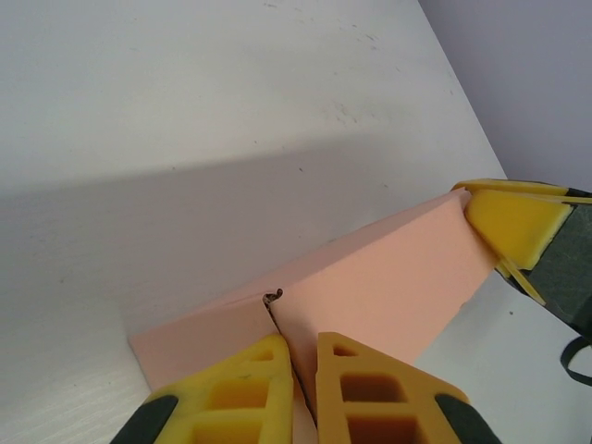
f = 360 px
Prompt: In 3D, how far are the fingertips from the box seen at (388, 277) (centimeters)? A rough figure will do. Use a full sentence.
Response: The Euclidean distance from the gripper fingertips to the box seen at (388, 277) is 4 centimetres.

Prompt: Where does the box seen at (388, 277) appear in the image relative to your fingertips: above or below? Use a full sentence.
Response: In the image, the box seen at (388, 277) is above the fingertips.

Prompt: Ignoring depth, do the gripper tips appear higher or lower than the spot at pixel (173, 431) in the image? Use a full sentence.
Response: In the image, the gripper tips appear higher than the spot at pixel (173, 431).

